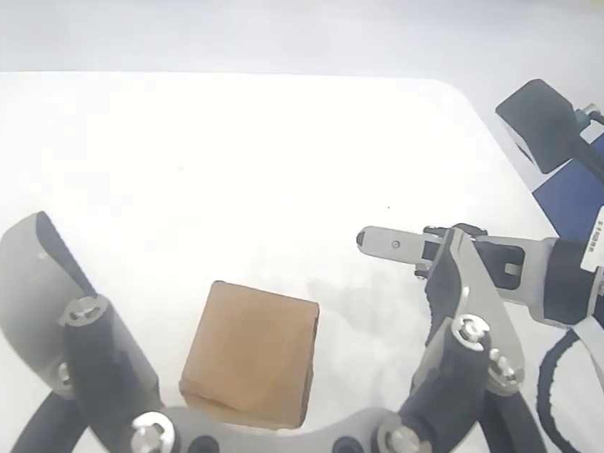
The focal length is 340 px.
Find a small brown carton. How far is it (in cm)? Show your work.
Position in the image: (249, 361)
Endpoints: (191, 344), (312, 371)
Size in the image = √((312 − 191)² + (371 − 344)²) = 124 px
Real size ≈ 8.2 cm
Depth = focal length × real size ÷ size in the image = 340 × 8.2 ÷ 124 = 22.5 cm
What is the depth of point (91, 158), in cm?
39.7
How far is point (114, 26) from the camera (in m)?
1.75
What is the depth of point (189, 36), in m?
1.79
